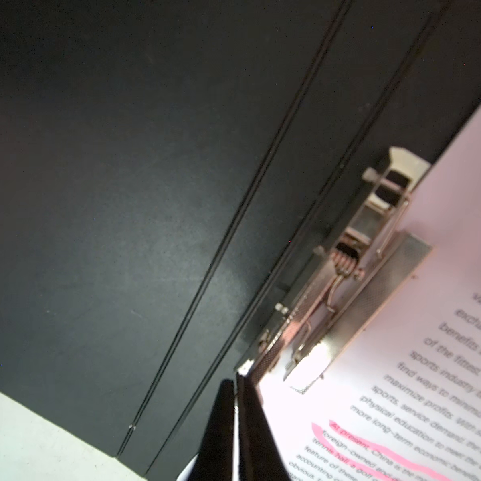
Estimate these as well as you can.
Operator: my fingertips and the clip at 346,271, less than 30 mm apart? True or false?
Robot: False
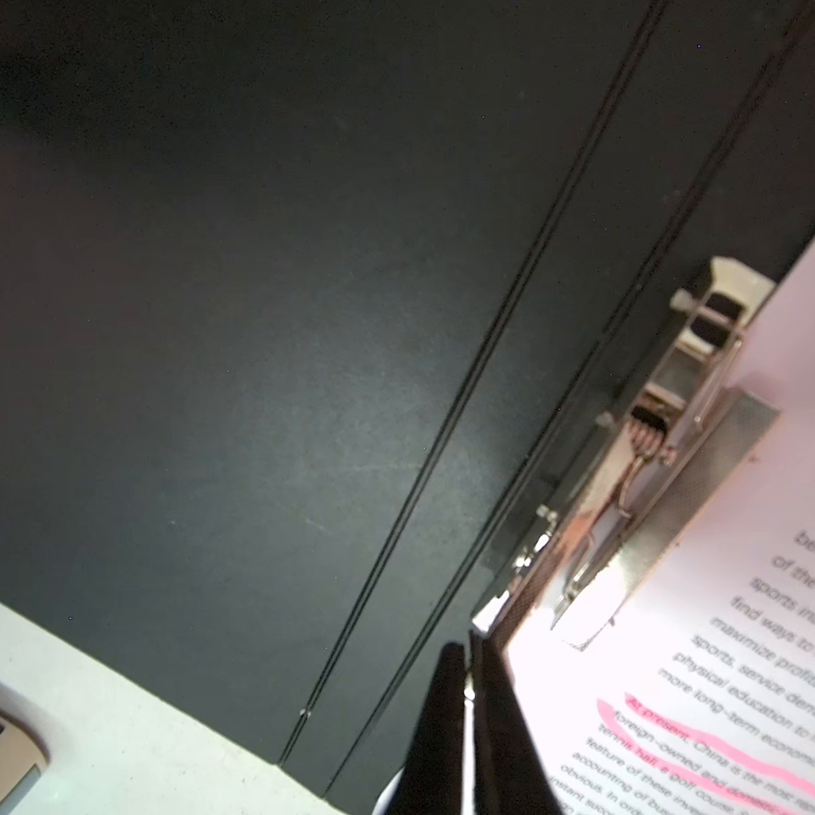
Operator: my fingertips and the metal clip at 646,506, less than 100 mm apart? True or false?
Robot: True
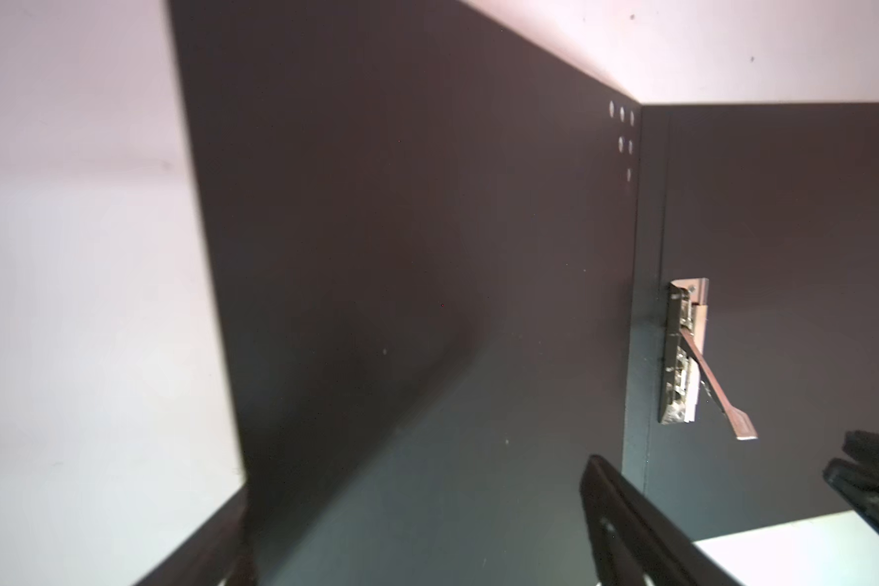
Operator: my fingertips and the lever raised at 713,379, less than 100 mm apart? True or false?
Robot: False
